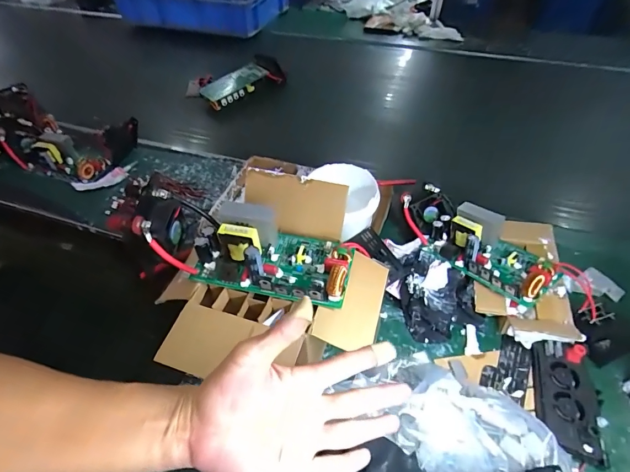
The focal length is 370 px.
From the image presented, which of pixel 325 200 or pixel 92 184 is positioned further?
pixel 92 184

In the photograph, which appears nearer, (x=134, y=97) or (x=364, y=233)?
(x=364, y=233)

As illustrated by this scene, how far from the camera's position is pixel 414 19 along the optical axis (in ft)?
4.477

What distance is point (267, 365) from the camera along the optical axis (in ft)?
0.906

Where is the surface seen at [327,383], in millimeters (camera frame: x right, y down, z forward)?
(10, 116, 290)

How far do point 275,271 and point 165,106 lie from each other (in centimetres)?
172.4

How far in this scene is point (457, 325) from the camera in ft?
1.816

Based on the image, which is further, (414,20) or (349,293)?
(414,20)

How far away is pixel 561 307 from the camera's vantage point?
510mm

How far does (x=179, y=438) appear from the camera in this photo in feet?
0.880

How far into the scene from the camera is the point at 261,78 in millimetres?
1120

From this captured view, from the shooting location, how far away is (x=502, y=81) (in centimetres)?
121.8

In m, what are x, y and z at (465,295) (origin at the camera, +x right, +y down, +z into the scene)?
(0.219, 0.086, 0.536)

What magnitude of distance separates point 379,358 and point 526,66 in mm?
1244

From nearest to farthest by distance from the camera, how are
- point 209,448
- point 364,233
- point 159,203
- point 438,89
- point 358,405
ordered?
point 209,448
point 358,405
point 159,203
point 364,233
point 438,89

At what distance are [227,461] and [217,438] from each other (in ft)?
0.057

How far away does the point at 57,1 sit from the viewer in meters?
1.999

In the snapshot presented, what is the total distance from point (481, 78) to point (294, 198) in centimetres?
110.4

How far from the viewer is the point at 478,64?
1.235 metres

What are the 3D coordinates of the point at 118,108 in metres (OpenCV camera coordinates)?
(-1.072, -0.693, 2.016)

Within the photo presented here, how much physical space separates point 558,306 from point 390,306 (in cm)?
23.1

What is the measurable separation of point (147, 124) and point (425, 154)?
56.85 inches

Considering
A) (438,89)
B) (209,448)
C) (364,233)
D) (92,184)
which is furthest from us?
(438,89)
